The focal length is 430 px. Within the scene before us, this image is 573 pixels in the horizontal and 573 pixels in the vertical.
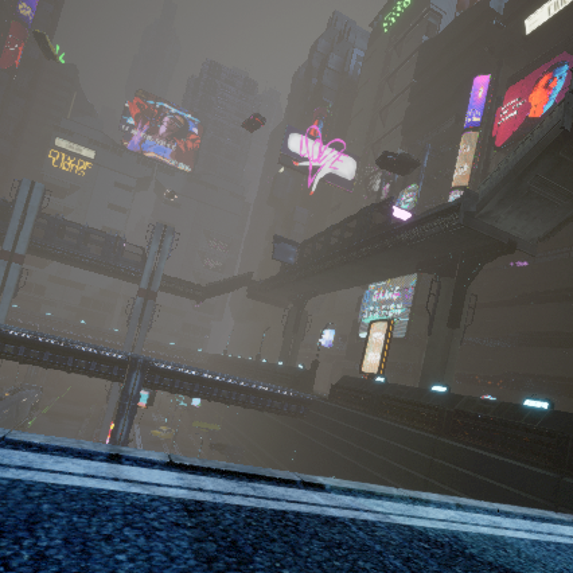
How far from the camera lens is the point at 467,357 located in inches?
1307

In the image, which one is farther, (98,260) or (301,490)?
(98,260)

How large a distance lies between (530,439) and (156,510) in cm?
1693

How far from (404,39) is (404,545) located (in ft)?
285

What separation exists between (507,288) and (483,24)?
29762 millimetres

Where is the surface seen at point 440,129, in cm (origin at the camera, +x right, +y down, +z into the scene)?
(1707, -1693, 5017)

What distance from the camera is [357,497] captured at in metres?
3.91

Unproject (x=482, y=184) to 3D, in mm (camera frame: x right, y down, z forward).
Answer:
(10271, -5151, 23381)

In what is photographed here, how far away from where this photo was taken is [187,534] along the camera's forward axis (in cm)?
215

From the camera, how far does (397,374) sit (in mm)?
42947

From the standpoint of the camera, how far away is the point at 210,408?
6207cm

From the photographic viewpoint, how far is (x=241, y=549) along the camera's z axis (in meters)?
2.11

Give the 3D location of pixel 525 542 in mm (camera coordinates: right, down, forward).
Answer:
(2101, 2258, 3512)

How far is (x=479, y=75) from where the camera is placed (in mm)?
43173

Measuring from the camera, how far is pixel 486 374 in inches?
1263

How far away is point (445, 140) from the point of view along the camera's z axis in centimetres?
4792

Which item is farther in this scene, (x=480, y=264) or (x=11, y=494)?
(x=480, y=264)

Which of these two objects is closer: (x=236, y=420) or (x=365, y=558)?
(x=365, y=558)

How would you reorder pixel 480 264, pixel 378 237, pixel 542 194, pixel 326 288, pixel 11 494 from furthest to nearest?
pixel 326 288
pixel 378 237
pixel 480 264
pixel 542 194
pixel 11 494

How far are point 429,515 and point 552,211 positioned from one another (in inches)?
926

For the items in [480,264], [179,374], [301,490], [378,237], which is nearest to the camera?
[301,490]

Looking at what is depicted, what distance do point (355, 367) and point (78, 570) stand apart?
50933 millimetres

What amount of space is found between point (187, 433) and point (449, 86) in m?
60.3
